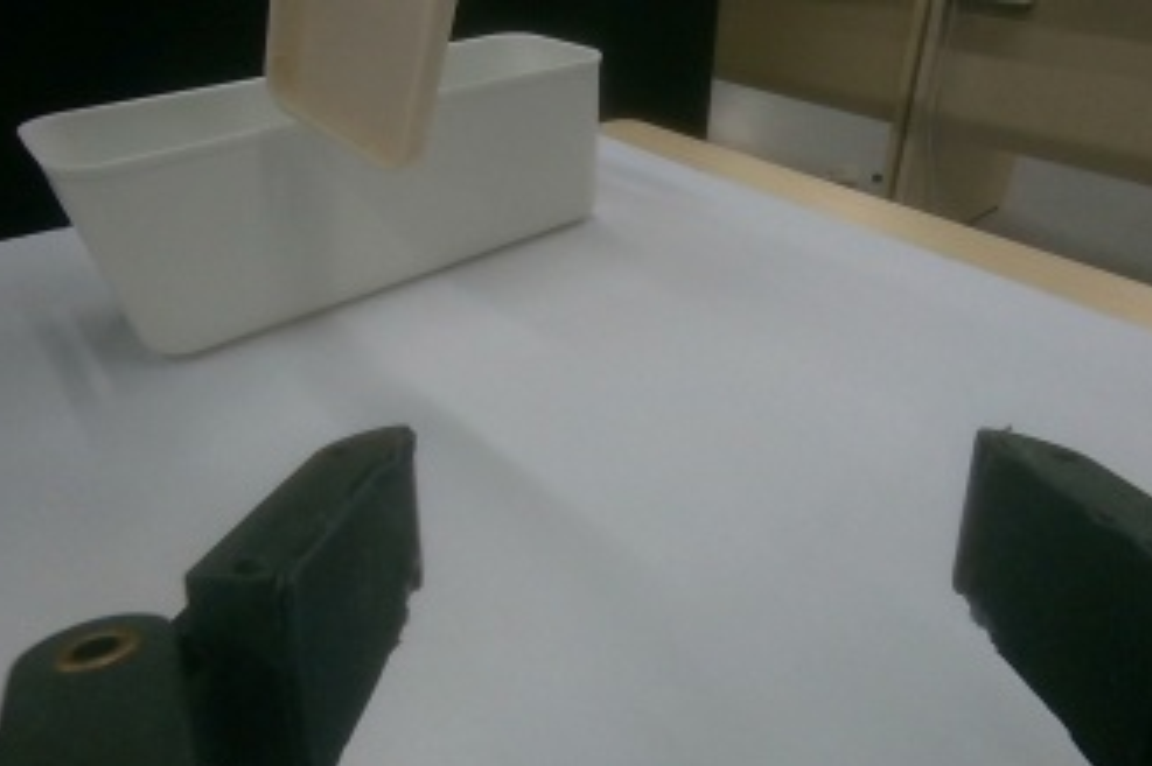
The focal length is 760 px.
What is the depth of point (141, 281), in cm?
32.5
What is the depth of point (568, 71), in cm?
40.6
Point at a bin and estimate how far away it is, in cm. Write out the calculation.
Position in the image: (313, 194)
Edges: (80, 240), (594, 149)
Span in the image = √((594 − 80)² + (240 − 149)²) = 522 px
Real span ≈ 25.6 cm
Depth = focal length × real span / span in the image = 760 × 25.6 / 522 = 37.3 cm
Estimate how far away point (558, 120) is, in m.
0.415
